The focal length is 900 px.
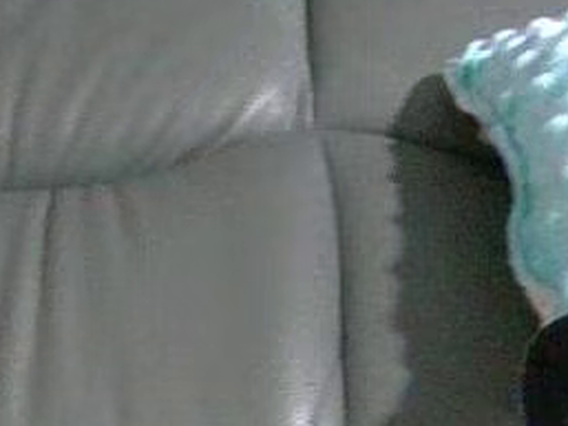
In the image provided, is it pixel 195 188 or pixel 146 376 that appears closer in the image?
pixel 146 376

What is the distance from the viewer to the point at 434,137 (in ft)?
1.500

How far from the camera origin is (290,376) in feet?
1.196

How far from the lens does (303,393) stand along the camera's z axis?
361 millimetres

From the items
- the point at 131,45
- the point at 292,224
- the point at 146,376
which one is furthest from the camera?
the point at 131,45

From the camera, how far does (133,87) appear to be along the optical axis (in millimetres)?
464

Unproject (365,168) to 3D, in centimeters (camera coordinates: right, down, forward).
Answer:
(3.9, -2.1, 44.4)

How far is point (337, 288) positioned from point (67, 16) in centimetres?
22.0

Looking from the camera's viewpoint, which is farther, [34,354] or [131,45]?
[131,45]

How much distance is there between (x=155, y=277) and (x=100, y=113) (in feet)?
0.360

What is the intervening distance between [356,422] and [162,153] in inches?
6.77

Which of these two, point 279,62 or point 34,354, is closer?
point 34,354

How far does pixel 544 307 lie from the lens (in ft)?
1.063

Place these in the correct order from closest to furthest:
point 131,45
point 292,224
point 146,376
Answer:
1. point 146,376
2. point 292,224
3. point 131,45

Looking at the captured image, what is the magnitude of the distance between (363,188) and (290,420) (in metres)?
0.128

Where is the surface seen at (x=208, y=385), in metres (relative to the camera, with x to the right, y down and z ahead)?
(-0.030, 0.070, 0.359)

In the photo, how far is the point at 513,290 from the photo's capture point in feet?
1.273

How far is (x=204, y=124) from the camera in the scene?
1.505 ft

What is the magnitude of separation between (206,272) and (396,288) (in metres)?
0.083

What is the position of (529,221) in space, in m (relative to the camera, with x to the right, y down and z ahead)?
(0.090, 0.004, 0.343)

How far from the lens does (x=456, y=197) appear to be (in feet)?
1.395

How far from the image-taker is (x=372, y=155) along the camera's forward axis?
450mm

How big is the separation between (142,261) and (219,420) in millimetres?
84
